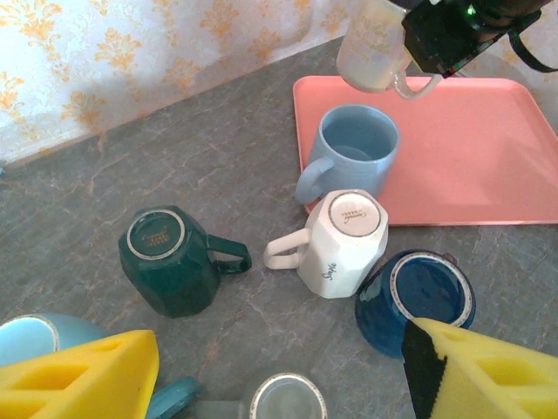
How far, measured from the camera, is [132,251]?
27.3 centimetres

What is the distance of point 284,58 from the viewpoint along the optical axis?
0.59 metres

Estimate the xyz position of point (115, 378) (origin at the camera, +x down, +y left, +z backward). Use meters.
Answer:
(0.036, 0.034, -0.073)

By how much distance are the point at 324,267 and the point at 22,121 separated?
0.41 metres

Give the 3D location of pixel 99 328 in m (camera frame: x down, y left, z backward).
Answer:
(0.109, 0.162, -0.315)

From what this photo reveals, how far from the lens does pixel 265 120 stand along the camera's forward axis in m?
0.51

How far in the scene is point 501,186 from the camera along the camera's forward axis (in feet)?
1.50

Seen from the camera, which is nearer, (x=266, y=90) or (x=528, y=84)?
(x=266, y=90)

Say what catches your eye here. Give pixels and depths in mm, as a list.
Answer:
- pink tray [488,148]: 493 mm
- upturned dark green mug [170,262]: 273 mm
- cream mug [373,45]: 376 mm

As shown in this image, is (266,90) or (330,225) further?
(266,90)

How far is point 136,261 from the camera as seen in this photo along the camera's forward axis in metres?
0.27

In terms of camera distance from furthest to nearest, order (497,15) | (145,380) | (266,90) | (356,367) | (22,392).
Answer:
1. (266,90)
2. (356,367)
3. (497,15)
4. (145,380)
5. (22,392)

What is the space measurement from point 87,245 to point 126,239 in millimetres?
151

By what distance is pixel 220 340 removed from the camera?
1.136 ft

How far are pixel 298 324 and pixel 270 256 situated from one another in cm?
7.8

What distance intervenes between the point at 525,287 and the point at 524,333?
54mm

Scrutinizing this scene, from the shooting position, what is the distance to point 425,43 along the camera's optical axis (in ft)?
0.97

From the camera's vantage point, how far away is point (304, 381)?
0.782 feet
